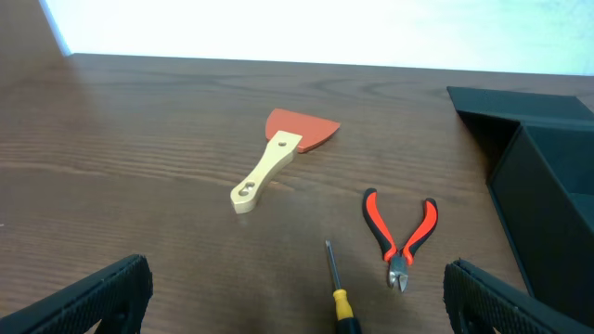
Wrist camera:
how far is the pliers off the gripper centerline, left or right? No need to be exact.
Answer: 87 millimeters to the right, roughly.
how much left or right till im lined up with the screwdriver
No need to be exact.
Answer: Roughly 35 millimeters to the right for the screwdriver.
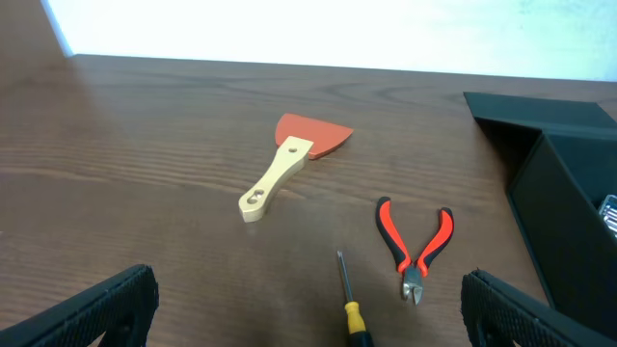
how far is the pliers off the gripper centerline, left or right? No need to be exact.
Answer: 83 millimeters to the right, roughly.
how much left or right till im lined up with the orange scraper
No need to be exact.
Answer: Roughly 4 millimeters to the left for the orange scraper.
